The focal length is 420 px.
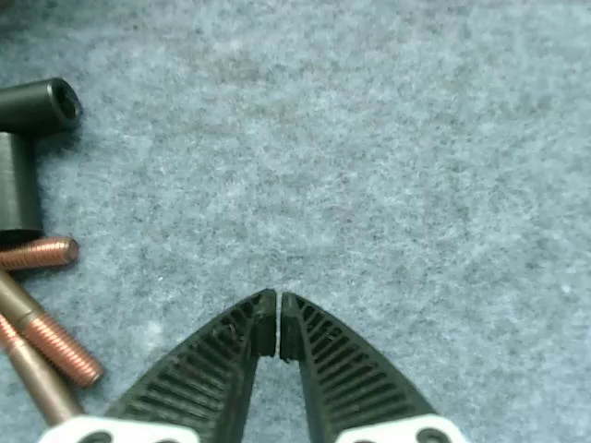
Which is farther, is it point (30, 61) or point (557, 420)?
point (30, 61)

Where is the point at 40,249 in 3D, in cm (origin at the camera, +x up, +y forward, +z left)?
(-0.9, 13.8, 8.8)

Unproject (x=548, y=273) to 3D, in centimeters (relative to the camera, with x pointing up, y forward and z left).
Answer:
(-1.7, 13.7, -7.9)

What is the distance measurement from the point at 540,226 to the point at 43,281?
16.9 centimetres

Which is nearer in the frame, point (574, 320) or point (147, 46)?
point (574, 320)

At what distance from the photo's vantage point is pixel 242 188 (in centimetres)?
14.5

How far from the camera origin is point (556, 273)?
13.6 cm

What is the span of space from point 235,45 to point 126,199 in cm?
6.9

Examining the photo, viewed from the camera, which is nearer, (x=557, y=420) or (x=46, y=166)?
(x=557, y=420)

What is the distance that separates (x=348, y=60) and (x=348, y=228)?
0.202 feet

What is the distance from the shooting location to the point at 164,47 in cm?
15.5

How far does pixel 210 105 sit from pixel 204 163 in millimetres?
22

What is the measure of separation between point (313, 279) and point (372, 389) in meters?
0.056

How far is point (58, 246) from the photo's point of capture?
0.138 meters

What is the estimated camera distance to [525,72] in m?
0.147

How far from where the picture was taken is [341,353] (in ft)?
0.320

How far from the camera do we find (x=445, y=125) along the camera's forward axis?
0.478 ft

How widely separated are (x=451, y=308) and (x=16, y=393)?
14.7 centimetres

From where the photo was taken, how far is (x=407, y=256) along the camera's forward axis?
5.49 inches

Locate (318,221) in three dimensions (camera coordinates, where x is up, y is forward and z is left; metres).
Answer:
(0.000, 0.142, -0.004)

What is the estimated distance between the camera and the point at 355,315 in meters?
0.137
